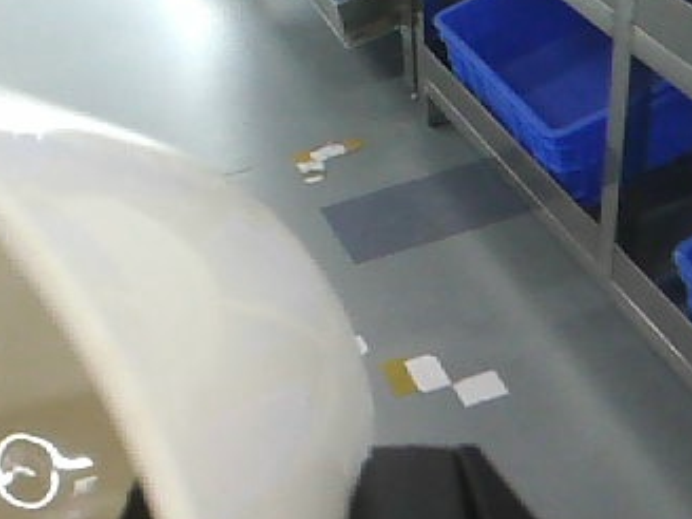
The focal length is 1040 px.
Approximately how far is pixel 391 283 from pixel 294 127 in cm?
50.3

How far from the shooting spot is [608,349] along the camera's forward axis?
1.546 m

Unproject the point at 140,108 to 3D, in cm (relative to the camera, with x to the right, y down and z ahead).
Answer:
(-42.8, -31.4, 213.7)

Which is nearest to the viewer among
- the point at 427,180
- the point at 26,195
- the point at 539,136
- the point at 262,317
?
the point at 26,195

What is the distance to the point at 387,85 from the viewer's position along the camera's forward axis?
214.4 cm

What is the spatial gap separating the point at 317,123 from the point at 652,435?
93.7 cm

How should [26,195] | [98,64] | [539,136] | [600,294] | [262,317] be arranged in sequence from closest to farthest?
[26,195]
[262,317]
[539,136]
[600,294]
[98,64]

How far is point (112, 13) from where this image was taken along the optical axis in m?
2.471

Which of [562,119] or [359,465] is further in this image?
[562,119]

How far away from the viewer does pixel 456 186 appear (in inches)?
73.56

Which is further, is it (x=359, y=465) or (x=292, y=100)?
(x=292, y=100)

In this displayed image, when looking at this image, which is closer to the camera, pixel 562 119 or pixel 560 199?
pixel 560 199

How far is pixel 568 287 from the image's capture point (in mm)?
1648

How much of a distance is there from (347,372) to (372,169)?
181.4 cm

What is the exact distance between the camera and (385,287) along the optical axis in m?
1.676

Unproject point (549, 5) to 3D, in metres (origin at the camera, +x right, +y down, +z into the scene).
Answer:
(0.351, -0.443, 1.815)

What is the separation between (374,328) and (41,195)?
153.5 cm

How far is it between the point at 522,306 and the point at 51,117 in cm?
154.9

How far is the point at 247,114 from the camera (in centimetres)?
209.1

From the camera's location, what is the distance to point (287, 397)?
0.098m

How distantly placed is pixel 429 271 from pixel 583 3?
0.537 meters

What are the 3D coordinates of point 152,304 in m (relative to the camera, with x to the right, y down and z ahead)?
(-0.016, 0.004, 0.087)

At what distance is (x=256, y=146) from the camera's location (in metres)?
2.006
